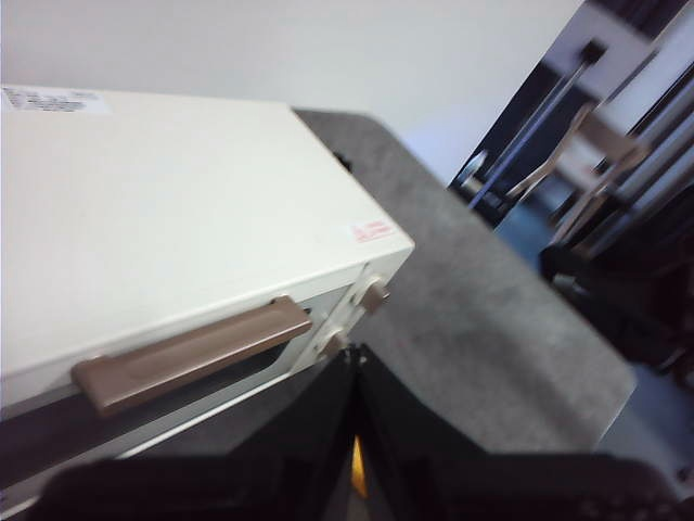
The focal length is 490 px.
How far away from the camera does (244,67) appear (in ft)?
2.70

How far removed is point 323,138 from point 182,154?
23.83 inches

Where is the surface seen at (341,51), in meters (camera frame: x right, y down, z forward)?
(-0.027, -0.400, 0.942)

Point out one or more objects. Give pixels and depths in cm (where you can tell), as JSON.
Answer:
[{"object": "bar handle", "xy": [190, 354], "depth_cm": 26.0}, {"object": "corn", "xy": [358, 467]}]

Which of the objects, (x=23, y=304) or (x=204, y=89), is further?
(x=204, y=89)

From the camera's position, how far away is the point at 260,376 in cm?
43.6

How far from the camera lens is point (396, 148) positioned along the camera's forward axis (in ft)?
3.52

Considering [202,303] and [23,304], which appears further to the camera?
[202,303]

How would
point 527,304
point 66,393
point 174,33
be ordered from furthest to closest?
point 527,304 → point 174,33 → point 66,393

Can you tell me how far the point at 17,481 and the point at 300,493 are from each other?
12.07 inches

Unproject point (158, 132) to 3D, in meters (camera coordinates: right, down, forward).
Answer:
(-0.144, -0.094, 0.364)

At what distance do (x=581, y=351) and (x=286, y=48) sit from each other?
0.72 meters

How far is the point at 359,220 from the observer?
406mm

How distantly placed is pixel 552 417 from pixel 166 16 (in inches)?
29.81

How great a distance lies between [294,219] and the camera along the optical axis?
364mm

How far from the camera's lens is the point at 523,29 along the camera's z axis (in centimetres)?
129.1

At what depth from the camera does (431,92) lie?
1244 millimetres

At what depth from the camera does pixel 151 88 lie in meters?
0.74
